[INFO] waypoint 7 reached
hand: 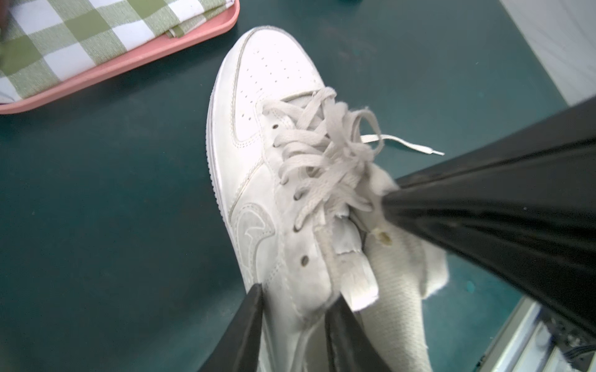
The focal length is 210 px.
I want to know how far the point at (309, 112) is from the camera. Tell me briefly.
Roughly 12.5 cm.

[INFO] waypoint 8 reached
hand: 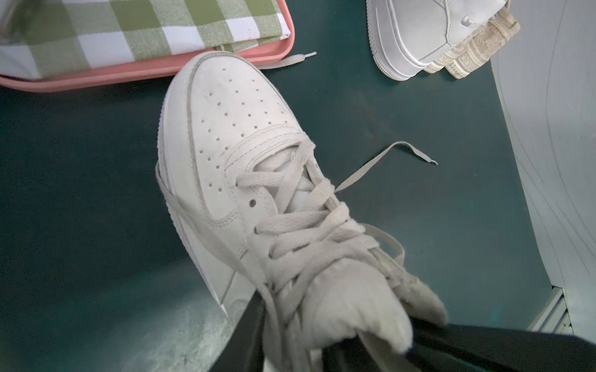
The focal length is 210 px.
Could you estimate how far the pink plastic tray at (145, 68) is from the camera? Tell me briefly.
Approximately 14.4 cm.

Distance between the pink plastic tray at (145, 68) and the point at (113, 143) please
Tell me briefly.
It's about 5.3 cm.

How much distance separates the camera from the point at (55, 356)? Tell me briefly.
11.3 cm, roughly.

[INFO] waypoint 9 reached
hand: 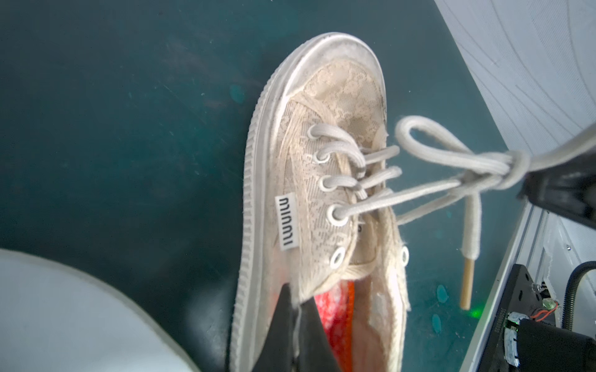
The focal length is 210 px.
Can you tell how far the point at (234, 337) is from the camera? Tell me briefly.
About 11.4 cm.

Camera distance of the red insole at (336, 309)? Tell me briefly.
I'd estimate 10.9 cm.

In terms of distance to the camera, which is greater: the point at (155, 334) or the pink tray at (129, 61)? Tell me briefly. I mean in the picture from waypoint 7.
I'd go with the pink tray at (129, 61).

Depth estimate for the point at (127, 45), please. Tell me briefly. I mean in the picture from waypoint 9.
That's 13.3 cm.

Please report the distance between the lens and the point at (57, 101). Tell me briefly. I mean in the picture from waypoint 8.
Close to 12.7 cm.

